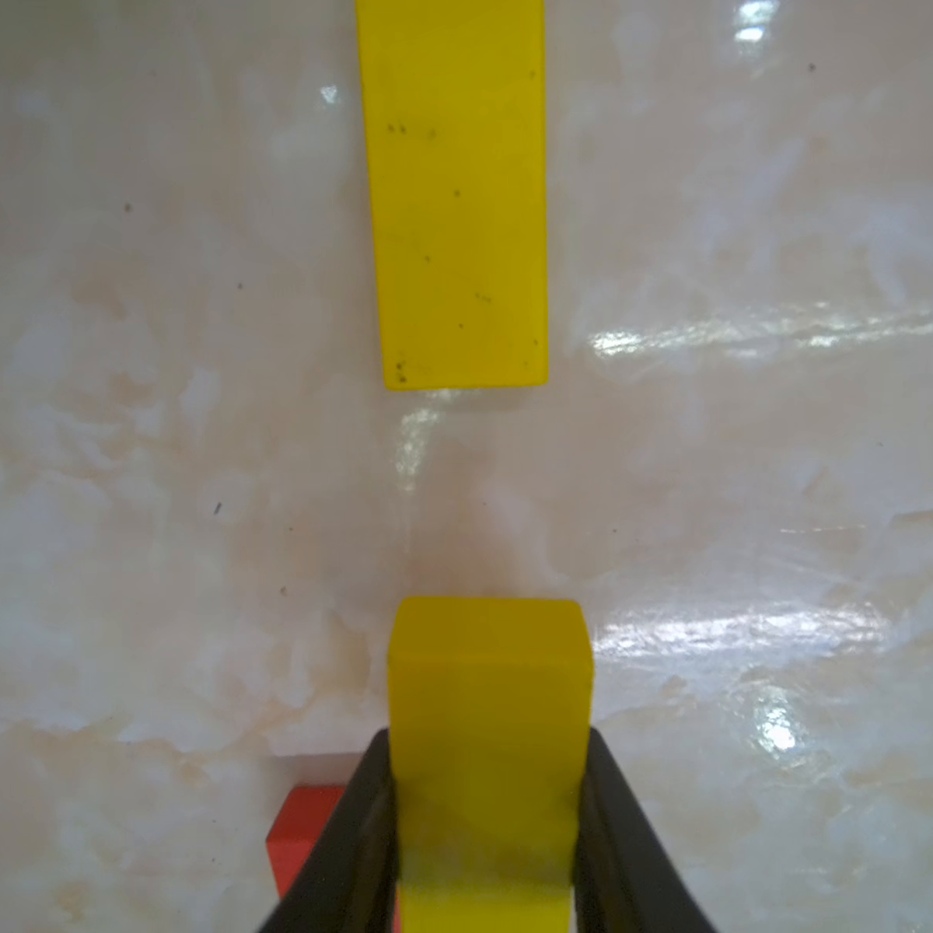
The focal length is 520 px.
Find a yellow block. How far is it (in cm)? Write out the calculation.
Location: (451, 56)
Endpoints: (370, 195), (544, 191)
Span in the image = √((544 - 370)² + (195 - 191)²) = 174 px
True span ≈ 2.9 cm
Distance from the camera = focal length × true span / span in the image = 520 × 2.9 / 174 = 8.7 cm
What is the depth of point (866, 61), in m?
0.09
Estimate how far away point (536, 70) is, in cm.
8.2
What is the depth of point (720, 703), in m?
0.12
